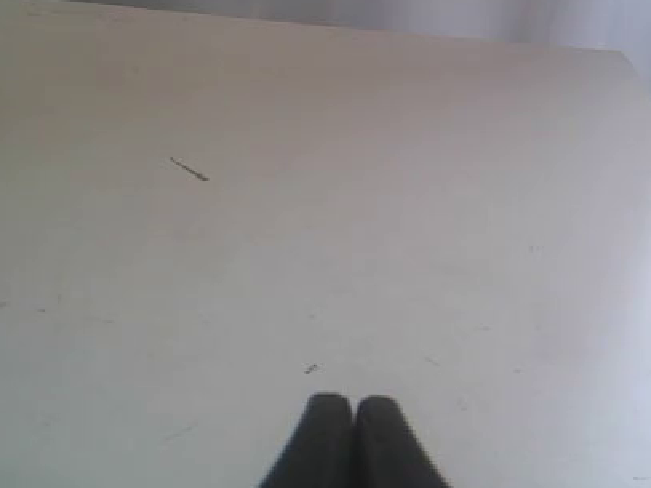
Query: Taking depth into account, what's the distance between the surface at (106, 138) and the surface at (576, 304) in cm? Answer in JSON.
Result: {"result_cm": 27.6}
Query: Depth estimate for the surface at (3, 304), please. (in cm) Answer in JSON.
Result: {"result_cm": 33.4}
Query: How far back from the lens is the surface at (354, 388) in cm? Answer in JSON.
Result: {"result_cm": 30.7}
Query: Which one is less deep in the scene, the surface at (368, 176) or the surface at (608, 111)? Answer in JSON.
Result: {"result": "surface at (368, 176)"}
Query: Tell me the distance between the camera and the surface at (576, 304). (in cm) Answer in JSON.
Result: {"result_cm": 36.2}
Query: Work out how much farther the surface at (106, 138) lies from the camera than the surface at (173, 437) does. (in cm) Answer in JSON.
Result: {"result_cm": 17.9}
